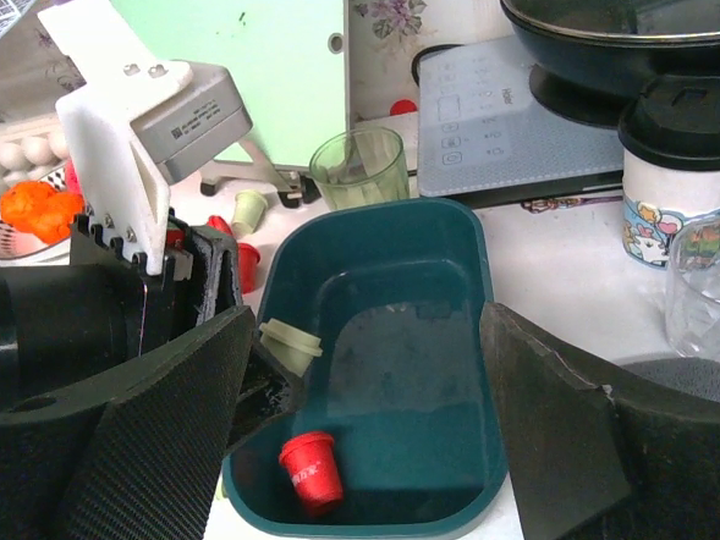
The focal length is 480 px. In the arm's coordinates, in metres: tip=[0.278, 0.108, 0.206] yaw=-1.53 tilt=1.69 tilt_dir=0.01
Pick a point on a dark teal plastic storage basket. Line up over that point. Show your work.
Dark teal plastic storage basket: pixel (385, 281)
Going straight down, the gripper lands at: (454, 525)
Error right in the picture ≈ -0.034 m
Error up in the picture ≈ 0.196 m
Picture right, in the arm's axes = (cos(yaw), sin(yaw)) = (cos(-1.53), sin(-1.53)) = (0.041, -0.999)
Picture up, in the arm's axes = (-sin(yaw), cos(yaw)) = (0.999, 0.041)
Move = error right × picture right + error up × picture up = -0.034 × (0.041, -0.999) + 0.196 × (0.999, 0.041) = (0.194, 0.042) m
Goal = tip + move = (0.278, 0.108) + (0.194, 0.042) = (0.472, 0.150) m
Length of the move = √(0.194² + 0.042²) = 0.198 m
Lined up before moving (within 0.02 m)? 0.198 ≥ 0.02, so no
